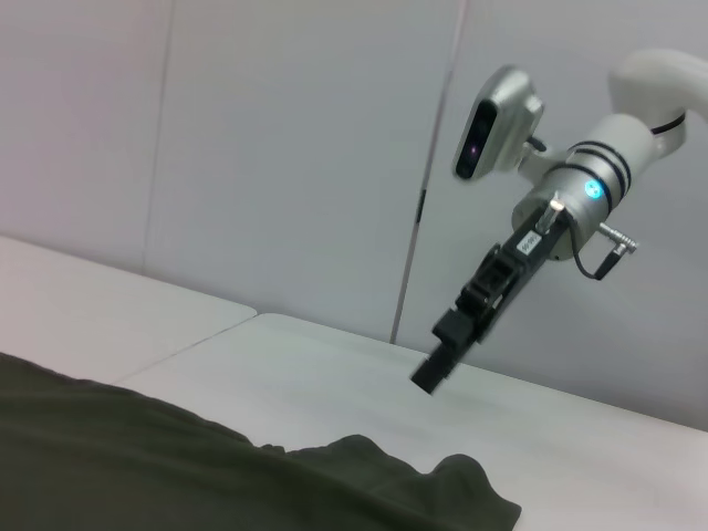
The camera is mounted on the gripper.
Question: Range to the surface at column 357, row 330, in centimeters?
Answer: 85.2 centimeters

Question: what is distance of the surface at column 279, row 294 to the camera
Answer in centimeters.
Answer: 87.9 centimeters

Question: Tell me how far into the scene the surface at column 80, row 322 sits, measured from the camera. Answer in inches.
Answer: 28.4 inches

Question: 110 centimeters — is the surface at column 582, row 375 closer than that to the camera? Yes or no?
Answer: yes

